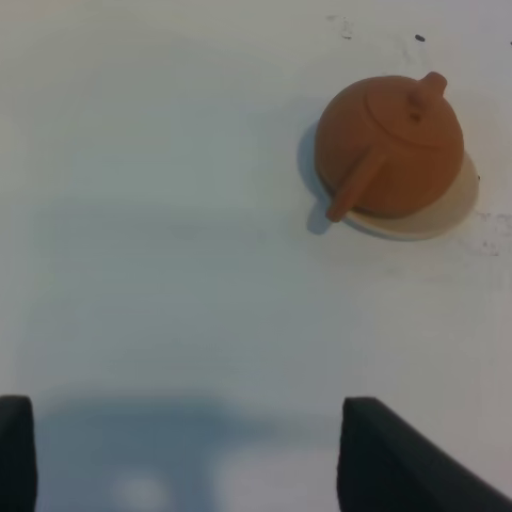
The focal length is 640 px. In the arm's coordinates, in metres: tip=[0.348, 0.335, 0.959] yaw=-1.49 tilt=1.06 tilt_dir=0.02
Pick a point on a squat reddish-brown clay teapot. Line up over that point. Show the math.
Squat reddish-brown clay teapot: pixel (389, 144)
Going straight down, the gripper lands: below the picture
Offset right in the picture: about 0.141 m
Offset up in the picture: about 0.239 m
Picture right, in the arm's axes = (cos(yaw), sin(yaw)) = (cos(-1.49), sin(-1.49)) = (0.081, -0.997)
Picture up, in the arm's axes = (-sin(yaw), cos(yaw)) = (0.997, 0.081)
Move = offset right * picture right + offset up * picture up = 0.141 * (0.081, -0.997) + 0.239 * (0.997, 0.081) = (0.250, -0.121) m
Target = tip + move = (0.348, 0.335) + (0.250, -0.121) = (0.598, 0.214) m
Distance to move = sqrt(0.250^2 + (-0.121)^2) = 0.278 m
Lined up before the move (within 0.02 m)? 0.278 >= 0.02, so no
